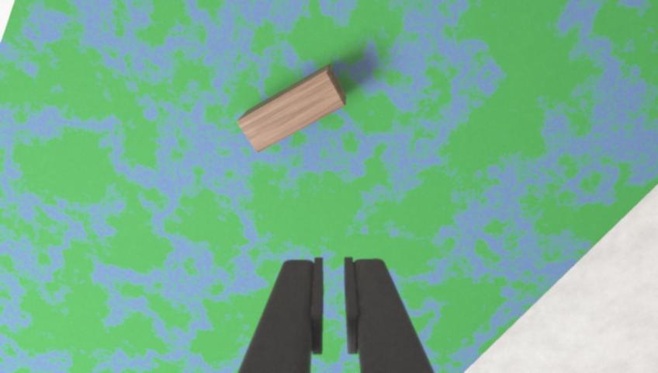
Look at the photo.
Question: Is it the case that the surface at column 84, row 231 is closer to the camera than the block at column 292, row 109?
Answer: no

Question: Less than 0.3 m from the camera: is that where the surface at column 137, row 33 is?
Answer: no

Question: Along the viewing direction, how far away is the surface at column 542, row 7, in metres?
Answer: 0.380 m

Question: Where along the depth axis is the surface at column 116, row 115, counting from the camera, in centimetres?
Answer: 43.2 cm

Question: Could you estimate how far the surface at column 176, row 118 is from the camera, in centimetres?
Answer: 43.1 cm

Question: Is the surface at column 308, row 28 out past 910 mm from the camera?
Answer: no

